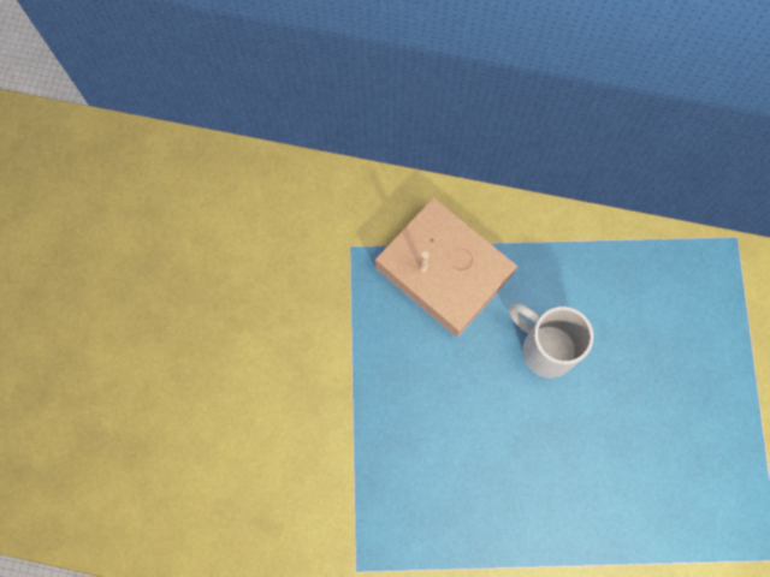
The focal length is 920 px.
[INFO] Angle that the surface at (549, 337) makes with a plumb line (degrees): 90
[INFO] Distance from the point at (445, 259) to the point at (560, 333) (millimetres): 170
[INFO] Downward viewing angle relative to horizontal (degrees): 75
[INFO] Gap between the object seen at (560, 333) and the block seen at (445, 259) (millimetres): 28
